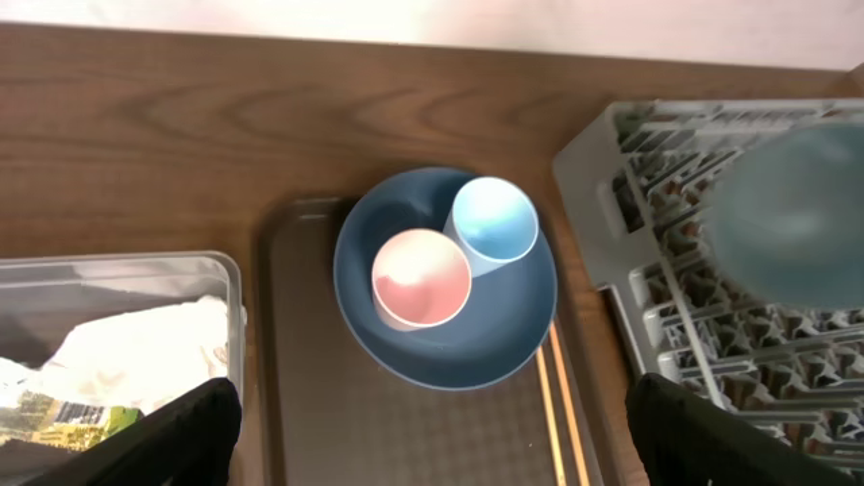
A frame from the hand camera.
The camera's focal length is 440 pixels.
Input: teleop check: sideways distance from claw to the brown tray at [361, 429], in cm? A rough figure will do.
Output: 6 centimeters left
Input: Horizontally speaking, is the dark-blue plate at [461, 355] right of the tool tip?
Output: yes
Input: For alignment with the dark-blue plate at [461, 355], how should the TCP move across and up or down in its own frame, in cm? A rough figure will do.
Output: 2 centimeters right / 20 centimeters down
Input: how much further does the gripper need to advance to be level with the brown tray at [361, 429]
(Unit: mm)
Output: about 188 millimeters
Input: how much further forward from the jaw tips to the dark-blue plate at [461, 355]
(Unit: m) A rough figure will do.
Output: about 0.24 meters
